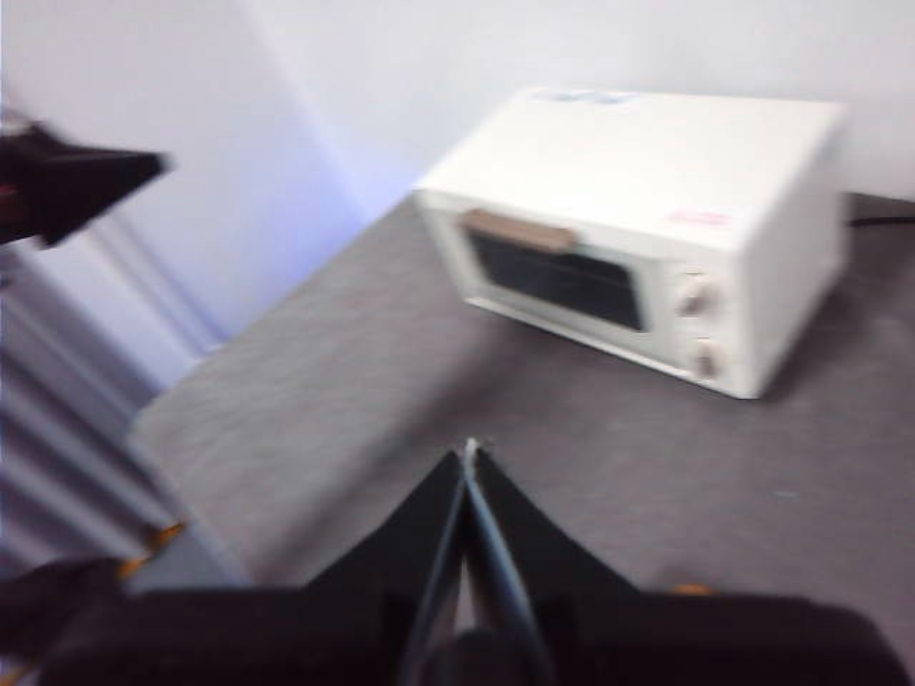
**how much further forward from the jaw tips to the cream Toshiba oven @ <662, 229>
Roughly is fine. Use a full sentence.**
The gripper's remaining advance to be level with the cream Toshiba oven @ <662, 229> is 39 cm.

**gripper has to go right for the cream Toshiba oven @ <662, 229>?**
Yep.

